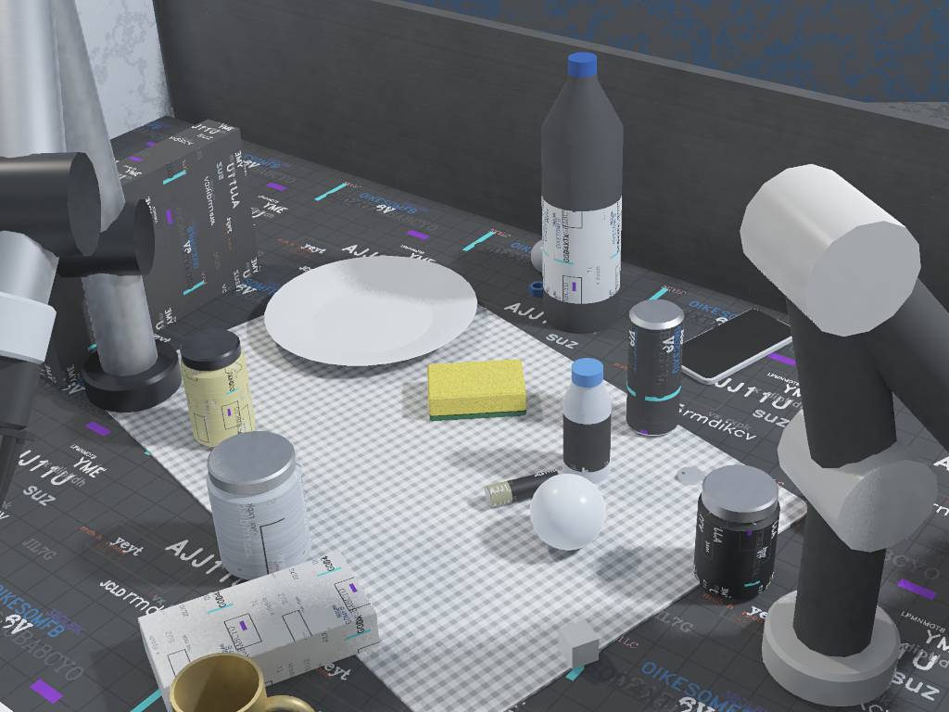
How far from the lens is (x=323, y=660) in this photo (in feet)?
3.574

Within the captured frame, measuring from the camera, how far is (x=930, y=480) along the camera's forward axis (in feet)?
3.080

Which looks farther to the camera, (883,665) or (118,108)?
(118,108)

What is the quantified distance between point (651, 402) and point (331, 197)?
69.5 centimetres

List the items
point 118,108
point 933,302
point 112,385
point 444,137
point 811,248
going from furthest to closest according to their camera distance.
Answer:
point 118,108, point 444,137, point 112,385, point 933,302, point 811,248

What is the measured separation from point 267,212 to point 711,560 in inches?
35.80

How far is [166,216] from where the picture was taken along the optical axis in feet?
4.944

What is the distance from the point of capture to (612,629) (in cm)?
111.5

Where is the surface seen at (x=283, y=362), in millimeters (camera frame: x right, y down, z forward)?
(-213, 7, 1482)

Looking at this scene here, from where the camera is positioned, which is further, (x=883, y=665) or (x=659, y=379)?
(x=659, y=379)

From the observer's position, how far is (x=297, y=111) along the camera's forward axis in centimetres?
195.1

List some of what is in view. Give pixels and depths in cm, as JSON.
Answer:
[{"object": "phone", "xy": [733, 346], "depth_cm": 146.3}, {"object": "jar", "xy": [216, 386], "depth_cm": 130.3}]

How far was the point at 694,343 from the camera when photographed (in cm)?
147.0

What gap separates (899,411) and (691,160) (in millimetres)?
388

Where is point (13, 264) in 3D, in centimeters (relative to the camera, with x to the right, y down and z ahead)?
(-33.2, -6.6, 95.7)

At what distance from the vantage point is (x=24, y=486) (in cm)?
131.6

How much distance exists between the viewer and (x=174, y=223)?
152.1cm

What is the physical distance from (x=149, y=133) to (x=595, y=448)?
1088 millimetres
